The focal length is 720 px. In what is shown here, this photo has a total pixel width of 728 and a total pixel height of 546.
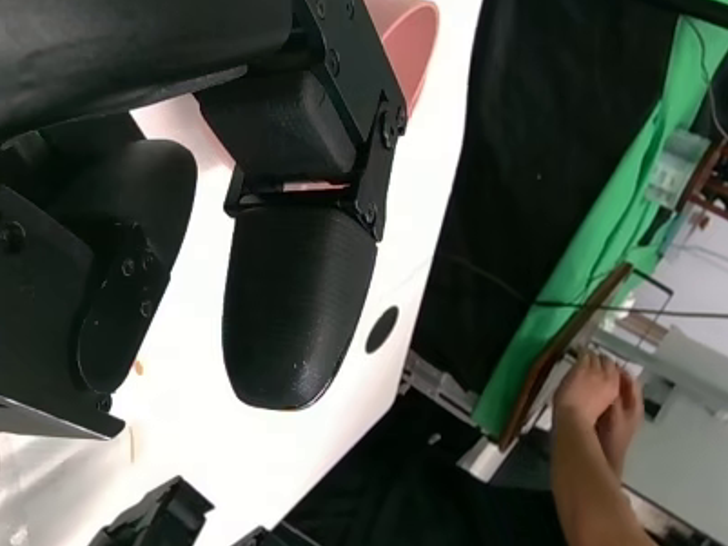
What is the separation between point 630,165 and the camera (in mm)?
950

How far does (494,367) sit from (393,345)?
42.8cm

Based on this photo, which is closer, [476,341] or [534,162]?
[534,162]

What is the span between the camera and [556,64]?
934 millimetres

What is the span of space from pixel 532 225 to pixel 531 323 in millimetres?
162

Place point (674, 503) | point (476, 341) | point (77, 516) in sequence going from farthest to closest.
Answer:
point (674, 503), point (476, 341), point (77, 516)

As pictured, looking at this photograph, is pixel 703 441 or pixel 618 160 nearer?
pixel 618 160

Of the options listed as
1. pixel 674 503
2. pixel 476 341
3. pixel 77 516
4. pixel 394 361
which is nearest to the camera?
pixel 77 516

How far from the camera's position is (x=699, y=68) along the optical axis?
93.3cm

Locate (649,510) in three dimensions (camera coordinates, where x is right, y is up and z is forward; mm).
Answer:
(589, -493, 1572)

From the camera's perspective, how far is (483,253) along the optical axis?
3.683 feet

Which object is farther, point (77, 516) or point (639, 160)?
point (639, 160)

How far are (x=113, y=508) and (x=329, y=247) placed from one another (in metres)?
0.441

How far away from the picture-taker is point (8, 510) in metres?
0.403

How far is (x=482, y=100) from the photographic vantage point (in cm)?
100.6

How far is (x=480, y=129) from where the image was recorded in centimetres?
102.9

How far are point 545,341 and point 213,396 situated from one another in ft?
2.386

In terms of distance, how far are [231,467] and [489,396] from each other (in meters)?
0.666

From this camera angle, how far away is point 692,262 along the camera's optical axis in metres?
1.993

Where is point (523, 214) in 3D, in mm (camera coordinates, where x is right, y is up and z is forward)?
(228, 85, 1055)

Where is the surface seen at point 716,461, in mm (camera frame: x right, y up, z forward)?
(726, -390, 1570)

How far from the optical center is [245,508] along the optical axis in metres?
0.710

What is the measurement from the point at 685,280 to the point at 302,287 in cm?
208.8
